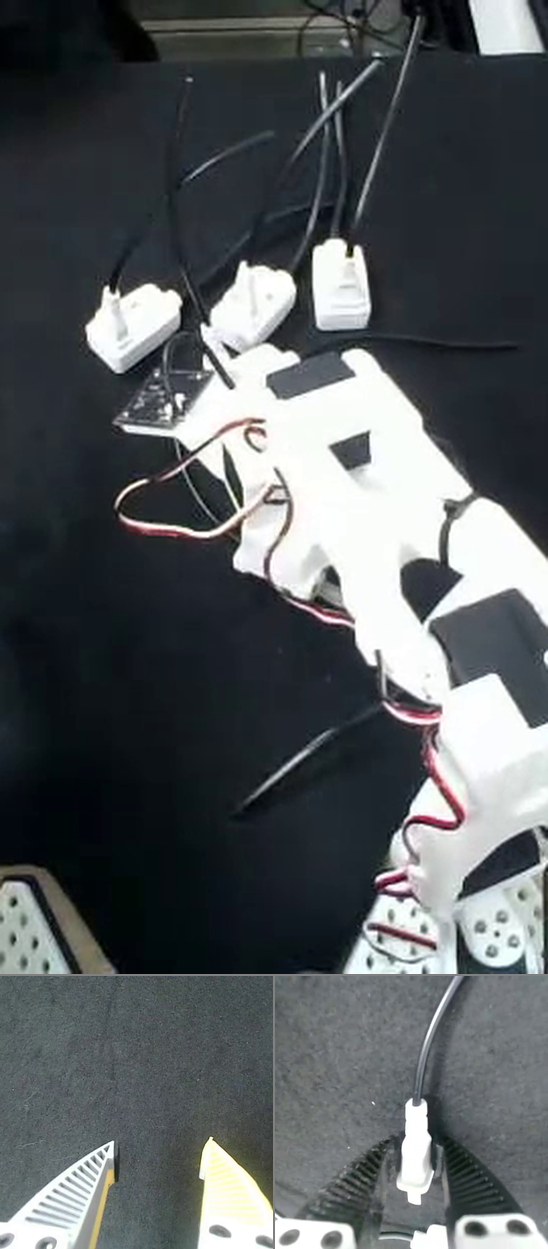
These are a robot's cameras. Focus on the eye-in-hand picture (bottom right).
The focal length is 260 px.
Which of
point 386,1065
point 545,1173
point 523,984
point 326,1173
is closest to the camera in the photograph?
point 523,984

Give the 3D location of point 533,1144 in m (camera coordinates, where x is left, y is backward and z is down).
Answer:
(-0.054, -0.114, 0.014)

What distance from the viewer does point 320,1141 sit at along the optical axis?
0.131m

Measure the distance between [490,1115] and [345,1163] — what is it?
0.077m

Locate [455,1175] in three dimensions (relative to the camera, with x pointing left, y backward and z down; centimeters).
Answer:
(-1.7, -9.9, 2.4)

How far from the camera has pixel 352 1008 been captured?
0.092 metres

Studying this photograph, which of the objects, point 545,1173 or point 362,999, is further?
point 545,1173

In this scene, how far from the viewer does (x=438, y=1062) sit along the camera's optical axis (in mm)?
99

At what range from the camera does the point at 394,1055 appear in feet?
0.327

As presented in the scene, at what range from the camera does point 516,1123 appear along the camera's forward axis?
10.9cm

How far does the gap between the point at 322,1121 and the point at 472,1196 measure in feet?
0.247

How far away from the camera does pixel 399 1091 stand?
0.108m

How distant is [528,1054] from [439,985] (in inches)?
1.58

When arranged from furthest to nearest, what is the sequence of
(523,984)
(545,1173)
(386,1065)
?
(545,1173) → (386,1065) → (523,984)

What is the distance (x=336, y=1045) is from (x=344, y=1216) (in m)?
0.062

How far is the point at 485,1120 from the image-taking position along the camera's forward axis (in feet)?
0.362

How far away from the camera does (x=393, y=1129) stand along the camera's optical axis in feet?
0.394

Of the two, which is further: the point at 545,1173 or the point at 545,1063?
the point at 545,1173

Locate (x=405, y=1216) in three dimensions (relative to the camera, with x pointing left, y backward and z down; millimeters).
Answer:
(3, -156, 62)

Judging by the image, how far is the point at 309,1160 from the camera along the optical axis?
13.9cm

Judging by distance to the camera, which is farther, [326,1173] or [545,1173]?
[326,1173]
